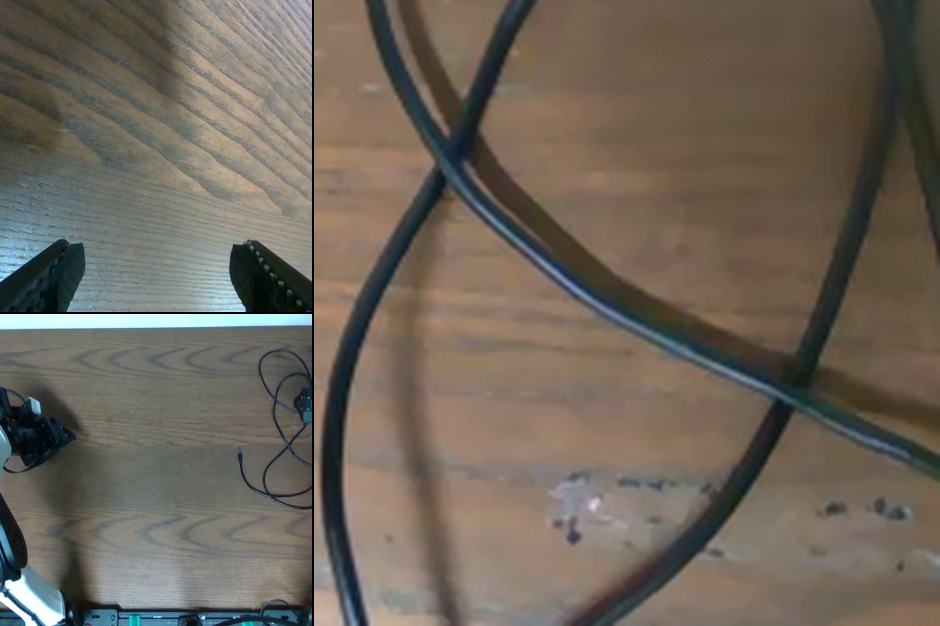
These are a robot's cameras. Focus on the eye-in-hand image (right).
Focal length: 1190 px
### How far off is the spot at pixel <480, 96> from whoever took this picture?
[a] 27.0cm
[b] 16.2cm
[a]

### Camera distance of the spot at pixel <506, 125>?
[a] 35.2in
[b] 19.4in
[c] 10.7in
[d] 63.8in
[c]

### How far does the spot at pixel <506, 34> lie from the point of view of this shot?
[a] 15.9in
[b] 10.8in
[b]

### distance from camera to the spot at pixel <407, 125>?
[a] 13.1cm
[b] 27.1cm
[b]

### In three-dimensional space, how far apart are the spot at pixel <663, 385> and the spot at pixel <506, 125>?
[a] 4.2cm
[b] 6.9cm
[b]

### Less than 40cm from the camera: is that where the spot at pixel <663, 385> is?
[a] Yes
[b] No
[a]

